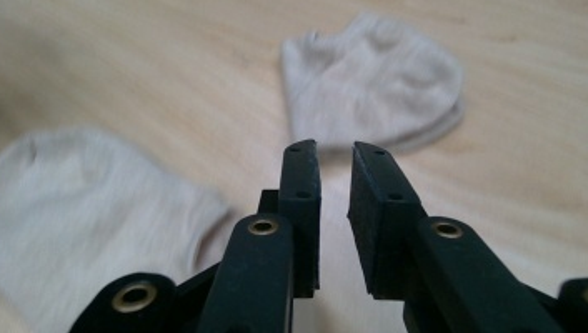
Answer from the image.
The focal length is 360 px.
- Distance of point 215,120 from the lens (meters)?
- approximately 0.194 meters
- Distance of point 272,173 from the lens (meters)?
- approximately 0.171 meters
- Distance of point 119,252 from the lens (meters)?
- approximately 0.149 meters
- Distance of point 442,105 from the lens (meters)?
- approximately 0.166 meters
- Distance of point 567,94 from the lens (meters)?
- approximately 0.188 meters
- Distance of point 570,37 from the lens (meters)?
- approximately 0.215 meters
